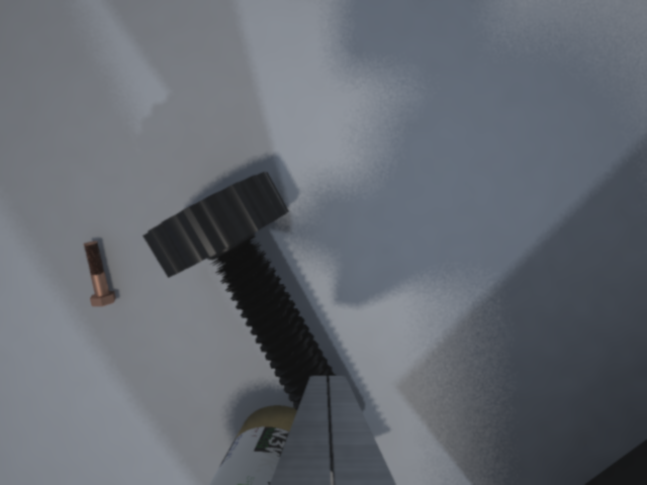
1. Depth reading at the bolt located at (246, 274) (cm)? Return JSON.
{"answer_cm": 14.5}
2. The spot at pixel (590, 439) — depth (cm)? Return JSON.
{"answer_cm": 16.8}
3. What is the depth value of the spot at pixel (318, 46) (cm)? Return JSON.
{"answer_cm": 15.0}
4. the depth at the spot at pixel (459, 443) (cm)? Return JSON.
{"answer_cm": 17.9}
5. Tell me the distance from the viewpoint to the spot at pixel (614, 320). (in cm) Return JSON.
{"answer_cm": 15.5}
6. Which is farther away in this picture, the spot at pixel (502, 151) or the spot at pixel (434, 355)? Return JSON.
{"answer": "spot at pixel (434, 355)"}
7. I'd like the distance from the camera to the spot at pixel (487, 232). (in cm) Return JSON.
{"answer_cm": 15.5}
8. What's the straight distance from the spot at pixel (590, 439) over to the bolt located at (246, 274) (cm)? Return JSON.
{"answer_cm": 15.2}
